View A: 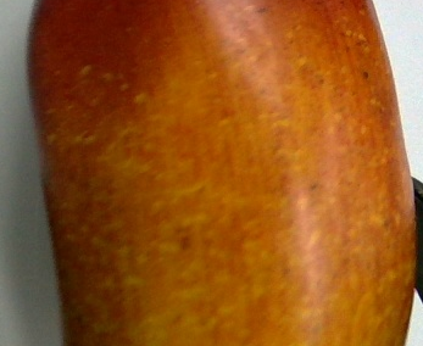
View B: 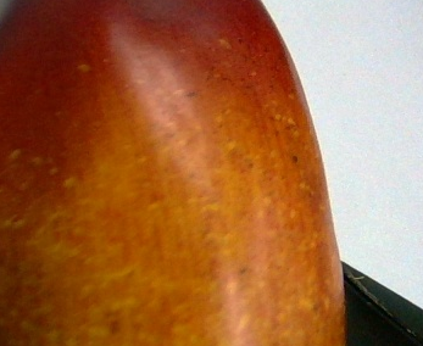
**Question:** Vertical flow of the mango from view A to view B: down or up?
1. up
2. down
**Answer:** 2.

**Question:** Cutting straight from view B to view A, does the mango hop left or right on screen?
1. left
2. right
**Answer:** 2.

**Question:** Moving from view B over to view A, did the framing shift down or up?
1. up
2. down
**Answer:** 2.

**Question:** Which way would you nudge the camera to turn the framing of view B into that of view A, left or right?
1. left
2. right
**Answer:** 1.

